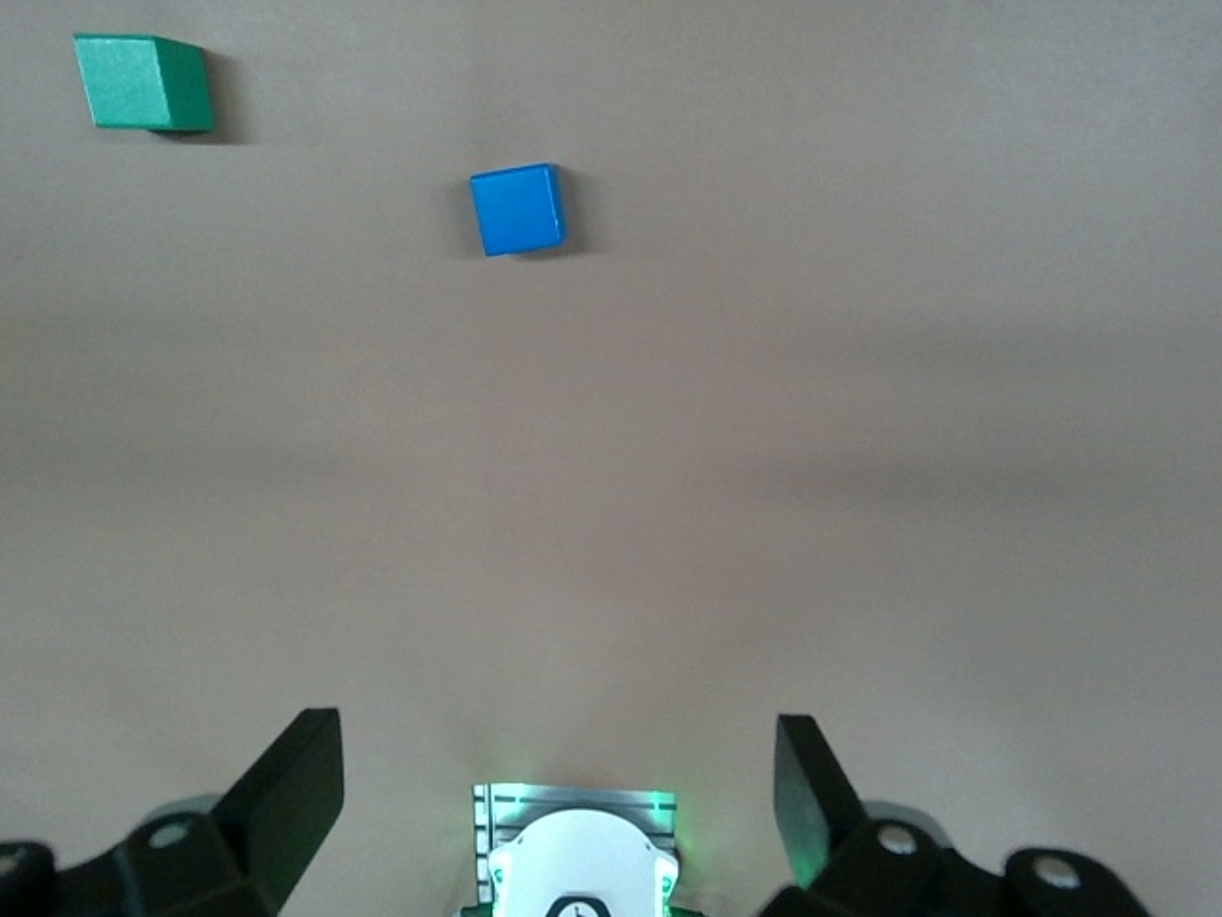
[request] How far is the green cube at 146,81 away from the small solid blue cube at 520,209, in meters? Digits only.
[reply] 0.230
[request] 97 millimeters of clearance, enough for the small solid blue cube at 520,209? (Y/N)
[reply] Y
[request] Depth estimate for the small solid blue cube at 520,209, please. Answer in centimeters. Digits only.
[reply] 45.9
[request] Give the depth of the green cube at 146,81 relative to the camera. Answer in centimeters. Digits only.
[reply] 43.3
